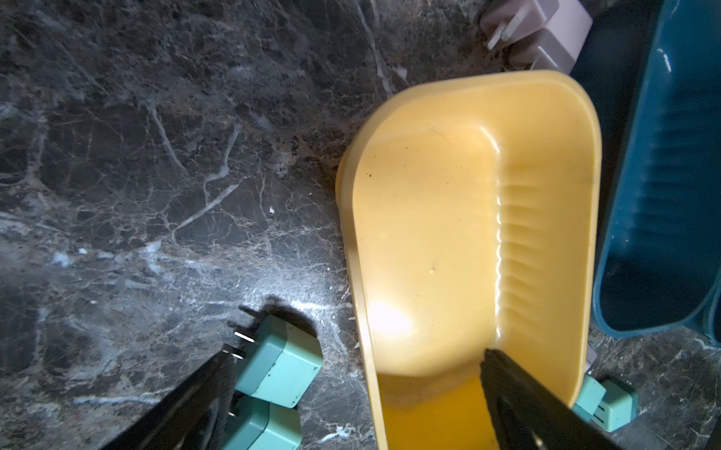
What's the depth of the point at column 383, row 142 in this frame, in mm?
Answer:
approx. 177 mm
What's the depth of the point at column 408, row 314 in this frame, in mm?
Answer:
approx. 210 mm
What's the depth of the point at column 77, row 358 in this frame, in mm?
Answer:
approx. 152 mm
